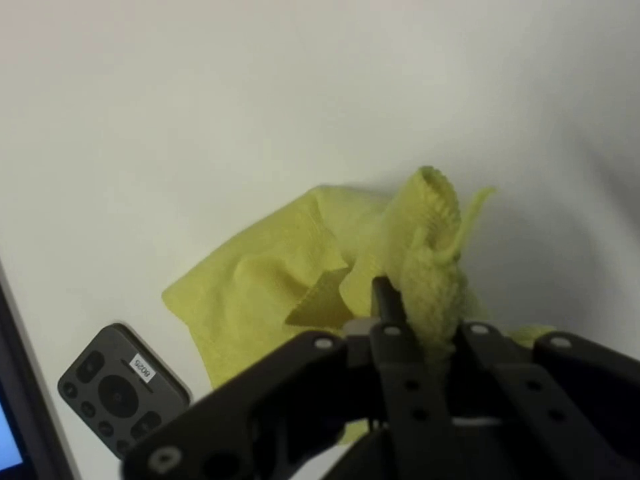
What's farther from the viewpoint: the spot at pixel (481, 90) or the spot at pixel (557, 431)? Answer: spot at pixel (481, 90)
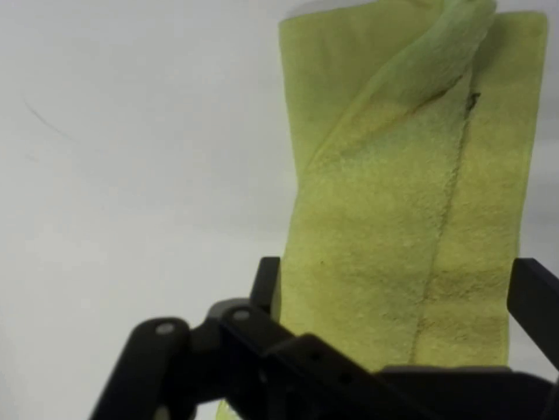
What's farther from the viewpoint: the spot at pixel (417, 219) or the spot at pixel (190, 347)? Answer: spot at pixel (417, 219)
